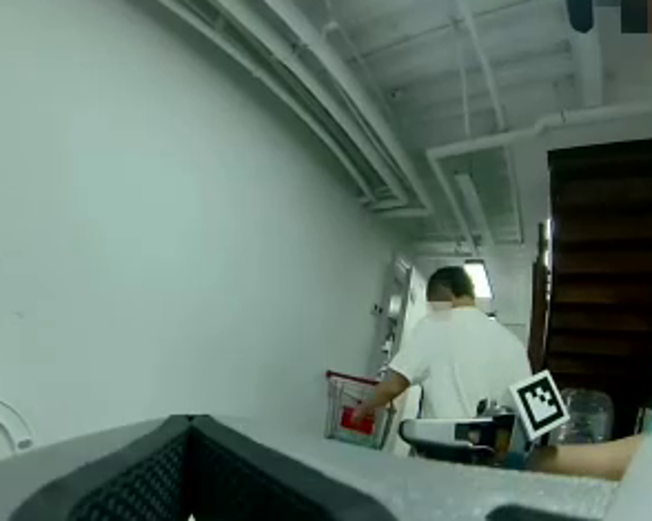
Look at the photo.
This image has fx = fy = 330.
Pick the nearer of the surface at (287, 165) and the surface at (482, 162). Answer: The surface at (287, 165)
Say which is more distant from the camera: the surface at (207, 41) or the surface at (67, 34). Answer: The surface at (207, 41)
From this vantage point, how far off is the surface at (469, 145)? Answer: 2.09 m
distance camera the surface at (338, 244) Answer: 2.51 m
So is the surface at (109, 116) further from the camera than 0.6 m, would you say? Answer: Yes
